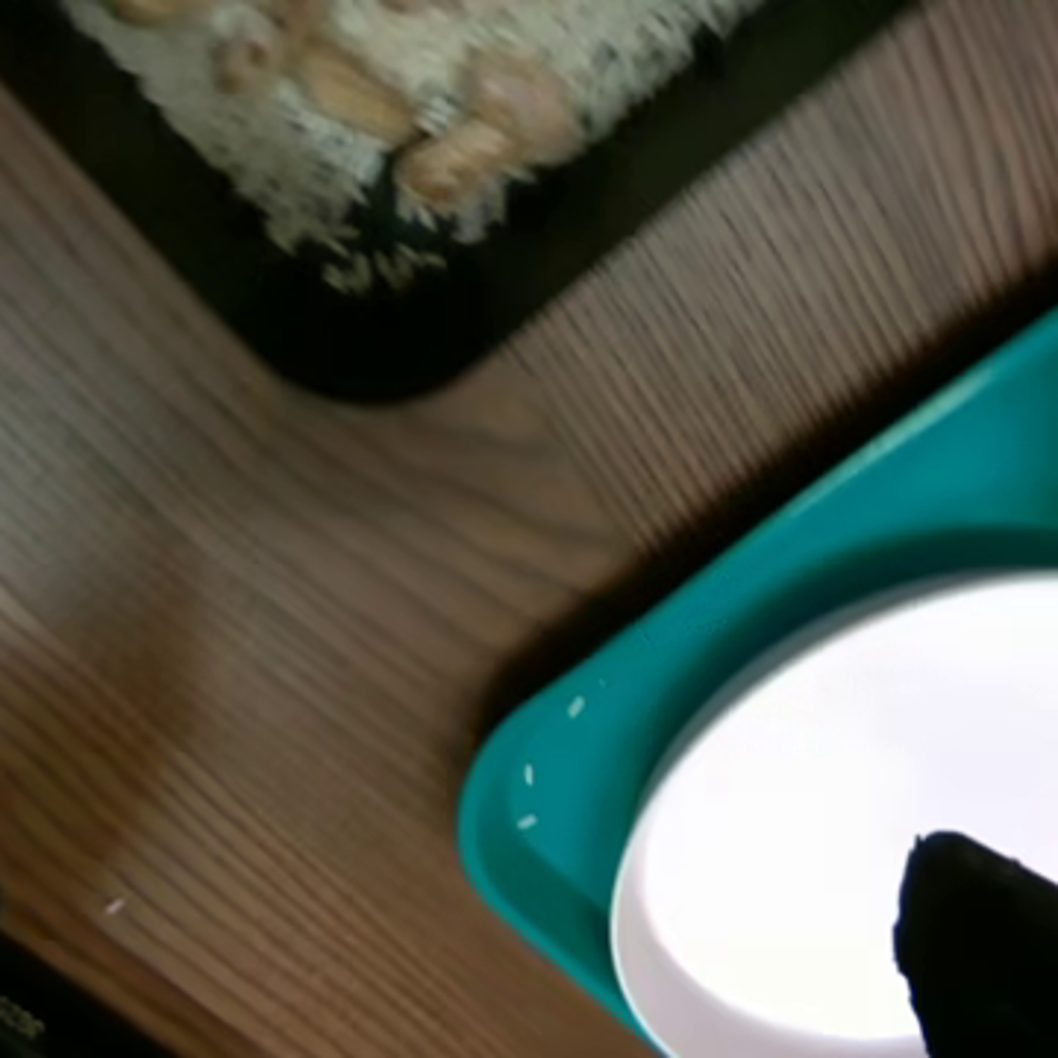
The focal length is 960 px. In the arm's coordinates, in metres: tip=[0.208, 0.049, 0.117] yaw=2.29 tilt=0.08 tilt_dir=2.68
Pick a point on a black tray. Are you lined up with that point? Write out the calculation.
Black tray: at (377, 348)
Where the gripper would land: (405, 451)
Gap right in the image: about -0.006 m
Gap up in the image: about 0.024 m
Image right, in the arm's axes = (cos(yaw), sin(yaw)) = (cos(2.29), sin(2.29)) = (-0.659, 0.752)
Image up, in the arm's axes = (-sin(yaw), cos(yaw)) = (-0.752, -0.659)
Move = gap right * image right + gap up * image up = -0.006 * (-0.659, 0.752) + 0.024 * (-0.752, -0.659) = (-0.014, -0.020) m
Goal = tip + move = (0.208, 0.049) + (-0.014, -0.020) = (0.194, 0.029) m
Length of the move = sqrt((-0.014)^2 + (-0.020)^2) = 0.024 m
Lined up (within 0.02 m)? 0.024 >= 0.02, so no
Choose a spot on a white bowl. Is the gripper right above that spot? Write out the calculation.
White bowl: at (1050, 715)
Where the gripper would land: (405, 451)
Gap right in the image: about 0.169 m
Gap up in the image: about -0.077 m
Image right, in the arm's axes = (cos(yaw), sin(yaw)) = (cos(2.29), sin(2.29)) = (-0.659, 0.752)
Image up, in the arm's axes = (-sin(yaw), cos(yaw)) = (-0.752, -0.659)
Move = gap right * image right + gap up * image up = 0.169 * (-0.659, 0.752) + (-0.077) * (-0.752, -0.659) = (-0.053, 0.178) m
Goal = tip + move = (0.208, 0.049) + (-0.053, 0.178) = (0.155, 0.227) m
Length of the move = sqrt((-0.053)^2 + 0.178^2) = 0.186 m
Lined up (within 0.02 m)? 0.186 >= 0.02, so no
